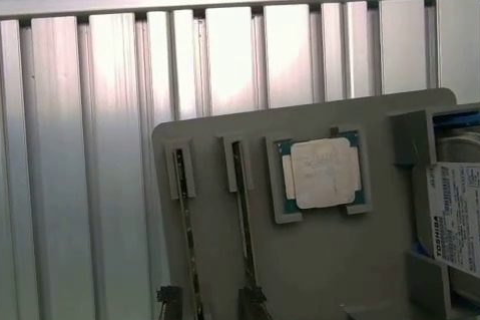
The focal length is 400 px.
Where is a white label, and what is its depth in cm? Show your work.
Pixel: (468, 193)
Edge pixels: (467, 164), (467, 272)
Apparent span = 272 - 164 = 108 px
True span ≈ 6.0 cm
Depth = focal length * true span / apparent span = 400 * 6.0 / 108 = 22.2 cm
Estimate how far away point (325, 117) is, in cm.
26.3
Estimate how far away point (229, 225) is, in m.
0.263
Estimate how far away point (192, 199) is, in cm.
26.2
